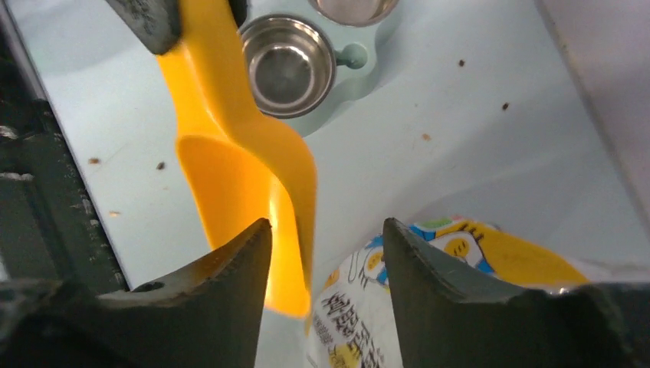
tcp to the scoop at (244, 156) along the approach axis, how far
I need it in centimeters. Format: JSON
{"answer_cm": 0.7}
Is the scoop at (244, 156) within 2 cm of the gripper's line of approach? Format: JSON
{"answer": false}
